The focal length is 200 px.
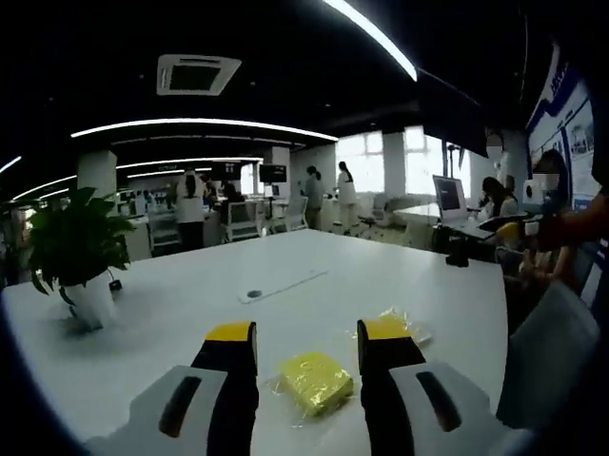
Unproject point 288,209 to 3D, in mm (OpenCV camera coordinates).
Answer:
(-302, -287, 3122)

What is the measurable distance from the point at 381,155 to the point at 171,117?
499.4 centimetres

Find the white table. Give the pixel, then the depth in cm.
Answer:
[190, 304], 43.1 cm

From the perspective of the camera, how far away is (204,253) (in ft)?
2.826

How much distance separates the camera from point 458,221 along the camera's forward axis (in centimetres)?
81.7

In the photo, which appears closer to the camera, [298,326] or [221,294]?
[298,326]

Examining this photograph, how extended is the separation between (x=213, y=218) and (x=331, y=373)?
120.15 inches

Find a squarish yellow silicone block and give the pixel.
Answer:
(316, 383)

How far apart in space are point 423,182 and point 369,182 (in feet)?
4.998

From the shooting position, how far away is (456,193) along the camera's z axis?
0.865 metres

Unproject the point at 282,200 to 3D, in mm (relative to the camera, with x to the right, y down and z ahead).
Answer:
(-501, -518, 3827)

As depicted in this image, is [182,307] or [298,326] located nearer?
[298,326]

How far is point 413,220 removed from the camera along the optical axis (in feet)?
6.801

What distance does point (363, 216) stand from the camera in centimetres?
474.3

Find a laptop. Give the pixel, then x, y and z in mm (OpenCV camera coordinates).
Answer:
[447,199], at (696, -144, 823)

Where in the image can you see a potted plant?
(76, 249)

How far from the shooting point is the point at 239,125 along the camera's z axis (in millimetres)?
4541

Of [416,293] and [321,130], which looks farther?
[321,130]

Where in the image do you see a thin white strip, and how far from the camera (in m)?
(283,285), 0.562 m

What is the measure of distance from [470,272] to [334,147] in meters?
5.953

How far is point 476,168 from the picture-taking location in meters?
3.055

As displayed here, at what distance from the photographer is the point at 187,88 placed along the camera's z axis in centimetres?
175.7
